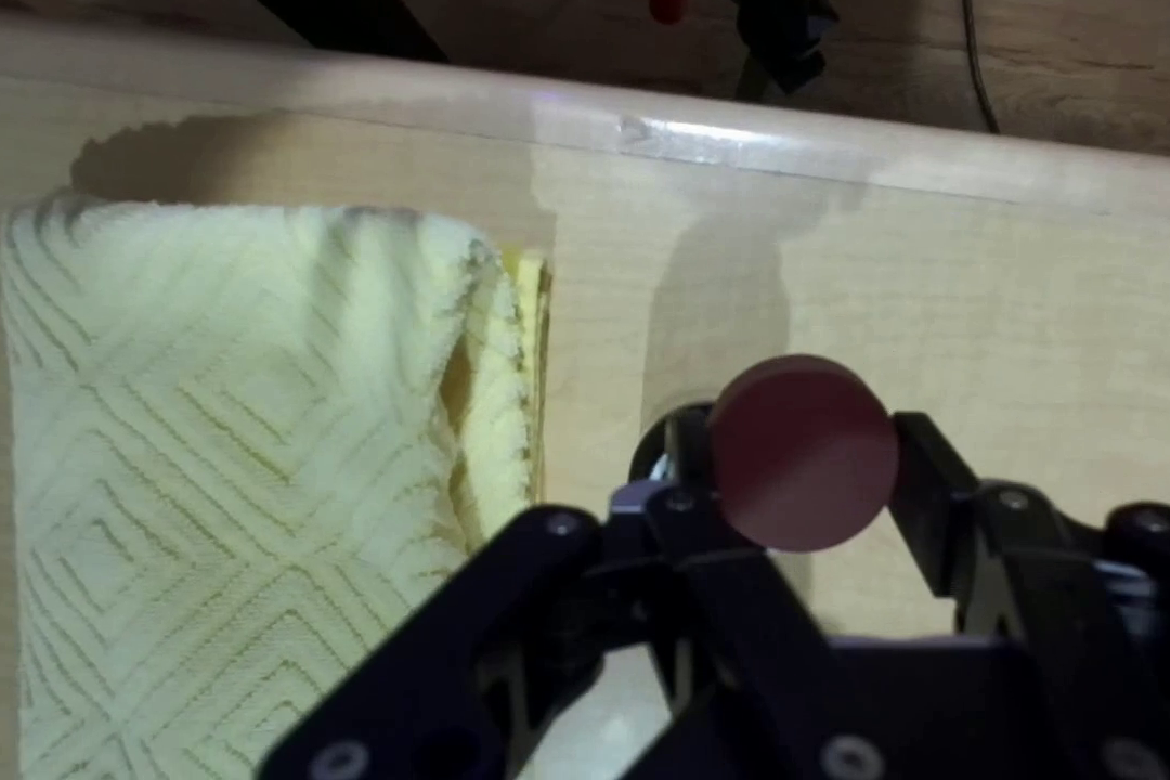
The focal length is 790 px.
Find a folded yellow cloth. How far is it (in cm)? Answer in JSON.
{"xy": [234, 486], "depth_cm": 23.5}
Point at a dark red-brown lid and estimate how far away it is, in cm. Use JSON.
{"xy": [805, 466], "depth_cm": 16.2}
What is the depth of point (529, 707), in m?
0.106
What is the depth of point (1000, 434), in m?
0.276
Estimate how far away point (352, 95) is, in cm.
27.0
